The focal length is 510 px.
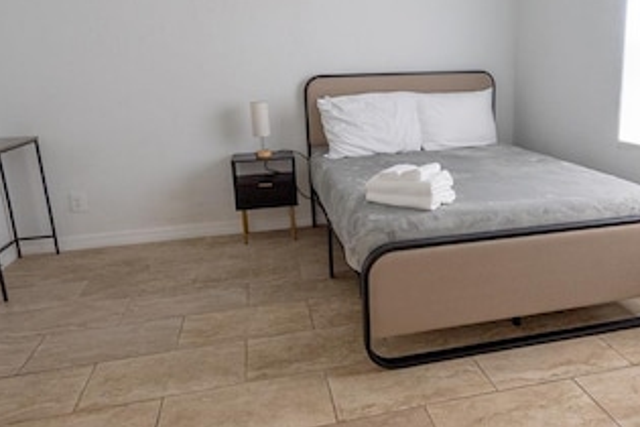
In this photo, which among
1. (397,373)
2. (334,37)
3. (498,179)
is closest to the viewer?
(397,373)

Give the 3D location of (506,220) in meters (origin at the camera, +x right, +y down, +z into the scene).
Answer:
(0.77, 0.03, 1.98)

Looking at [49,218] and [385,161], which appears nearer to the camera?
[385,161]

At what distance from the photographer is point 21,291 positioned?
3092mm

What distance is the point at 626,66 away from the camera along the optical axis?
2.53 m

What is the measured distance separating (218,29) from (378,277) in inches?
92.1

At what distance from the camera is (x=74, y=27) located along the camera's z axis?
11.2 feet

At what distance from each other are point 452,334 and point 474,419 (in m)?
0.55

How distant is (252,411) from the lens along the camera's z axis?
1867mm

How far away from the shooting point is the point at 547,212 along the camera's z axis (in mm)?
1994

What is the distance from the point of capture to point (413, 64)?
12.0ft

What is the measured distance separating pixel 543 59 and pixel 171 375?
298 centimetres

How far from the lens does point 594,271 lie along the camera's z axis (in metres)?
1.96

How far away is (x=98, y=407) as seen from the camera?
198 centimetres

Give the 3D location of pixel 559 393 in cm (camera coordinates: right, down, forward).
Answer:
(88, 65, 176)

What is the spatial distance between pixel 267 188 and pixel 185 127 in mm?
744

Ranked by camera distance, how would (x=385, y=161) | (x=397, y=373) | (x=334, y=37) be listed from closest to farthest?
(x=397, y=373) < (x=385, y=161) < (x=334, y=37)

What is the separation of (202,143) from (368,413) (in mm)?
2418

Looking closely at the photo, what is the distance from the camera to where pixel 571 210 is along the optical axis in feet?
6.56

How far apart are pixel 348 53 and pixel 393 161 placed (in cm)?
105

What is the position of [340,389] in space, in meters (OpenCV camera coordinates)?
(0.09, 0.65, 1.93)

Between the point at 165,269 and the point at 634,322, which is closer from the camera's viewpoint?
the point at 634,322

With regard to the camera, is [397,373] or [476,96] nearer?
[397,373]
